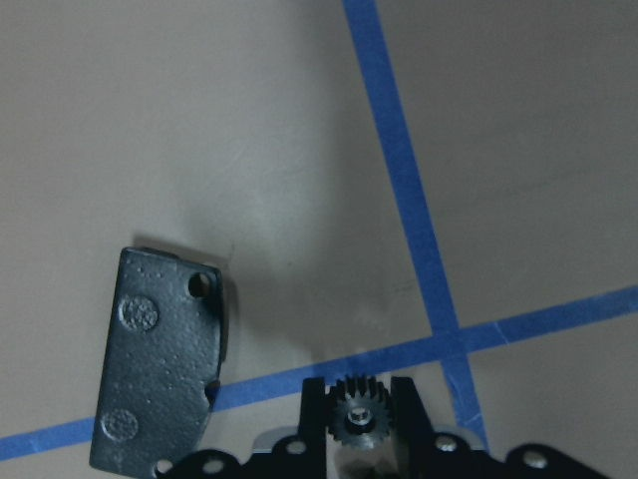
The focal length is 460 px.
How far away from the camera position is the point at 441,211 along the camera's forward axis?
0.525 ft

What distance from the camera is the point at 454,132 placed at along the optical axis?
0.507 feet

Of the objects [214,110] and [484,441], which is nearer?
[214,110]

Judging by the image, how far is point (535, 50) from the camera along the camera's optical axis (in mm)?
148

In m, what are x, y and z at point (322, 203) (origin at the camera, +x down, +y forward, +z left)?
(-0.013, 0.161, 0.000)

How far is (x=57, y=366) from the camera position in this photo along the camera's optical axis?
0.586ft

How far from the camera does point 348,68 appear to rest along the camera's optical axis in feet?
0.498

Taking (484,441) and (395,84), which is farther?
(484,441)

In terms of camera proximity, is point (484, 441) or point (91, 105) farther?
point (484, 441)

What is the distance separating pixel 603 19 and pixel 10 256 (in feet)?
0.719

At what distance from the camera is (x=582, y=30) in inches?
5.77

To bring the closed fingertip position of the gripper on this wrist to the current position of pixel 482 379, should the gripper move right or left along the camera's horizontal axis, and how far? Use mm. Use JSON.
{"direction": "right", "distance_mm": 48}

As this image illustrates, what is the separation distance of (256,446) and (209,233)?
0.081 meters

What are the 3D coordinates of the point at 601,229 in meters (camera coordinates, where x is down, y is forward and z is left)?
(-0.004, 0.159, -0.096)

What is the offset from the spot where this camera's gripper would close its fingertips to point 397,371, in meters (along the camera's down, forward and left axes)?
(-0.009, 0.013, -0.016)

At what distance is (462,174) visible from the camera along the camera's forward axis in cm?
15.7

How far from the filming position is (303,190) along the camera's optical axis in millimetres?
161

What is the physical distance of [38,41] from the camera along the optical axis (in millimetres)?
154

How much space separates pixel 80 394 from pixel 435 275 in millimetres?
144

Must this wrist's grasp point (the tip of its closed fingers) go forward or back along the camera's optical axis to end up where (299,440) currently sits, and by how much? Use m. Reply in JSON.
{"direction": "back", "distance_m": 0.045}

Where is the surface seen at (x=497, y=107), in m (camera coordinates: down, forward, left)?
(-0.044, 0.152, -0.058)

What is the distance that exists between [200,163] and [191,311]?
5.2cm

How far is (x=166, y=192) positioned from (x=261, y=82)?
0.165 ft

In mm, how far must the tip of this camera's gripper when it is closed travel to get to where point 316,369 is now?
22
